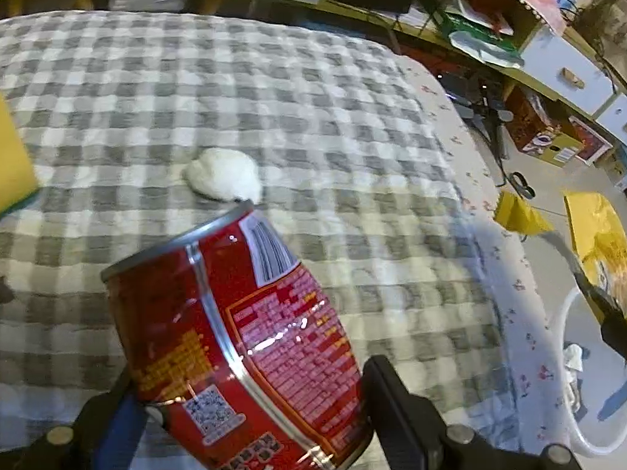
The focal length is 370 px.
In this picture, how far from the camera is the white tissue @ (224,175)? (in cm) About 20.3 cm.
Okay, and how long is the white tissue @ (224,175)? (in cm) About 4.4 cm.
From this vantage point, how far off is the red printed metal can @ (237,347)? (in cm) About 8.3 cm.
